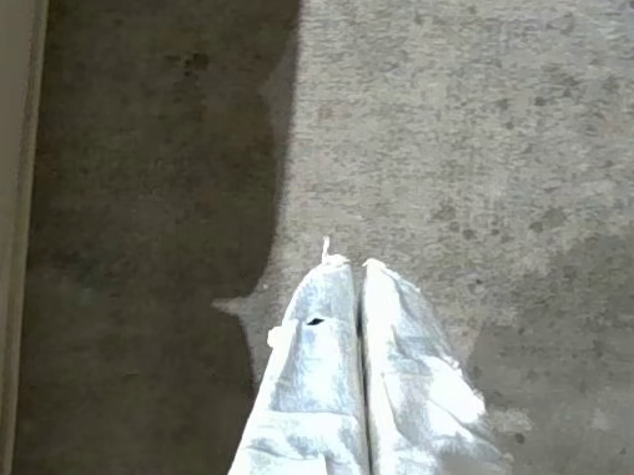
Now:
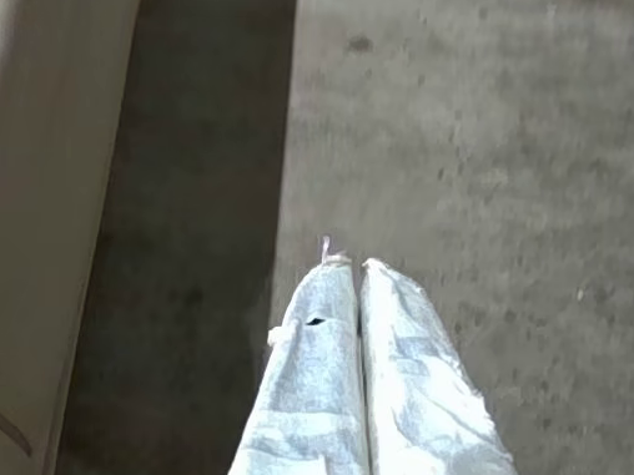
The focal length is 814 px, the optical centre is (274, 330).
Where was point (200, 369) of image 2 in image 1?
[208, 160]
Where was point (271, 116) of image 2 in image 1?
out of view
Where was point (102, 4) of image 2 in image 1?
out of view
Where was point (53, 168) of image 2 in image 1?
out of view
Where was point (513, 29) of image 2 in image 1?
out of view
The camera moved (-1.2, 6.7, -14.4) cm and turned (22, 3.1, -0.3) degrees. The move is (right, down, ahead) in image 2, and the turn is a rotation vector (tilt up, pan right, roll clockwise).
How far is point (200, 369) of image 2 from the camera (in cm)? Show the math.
In image 1: (208, 160)
Lens distortion: small
Corrected for the turn = (208, 160) rotated by (-22, -3.1, 0.3) degrees = (163, 476)
Shift in y = 476 − 369 = 107 px
Pixels from centre = 476 − 330 = 146 px
Depth = (focal length × move down − pixels from centre × move ahead) / shift = (814 × 6.7 − 146 × (-14.4)) / 107 = (5453.8 − (-2102.4)) / 107 = 7556.2 / 107 = 70.6 cm
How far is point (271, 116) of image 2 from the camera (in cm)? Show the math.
In image 1: out of view, so can't triangulate
Estimated depth ≈ 80.4 cm
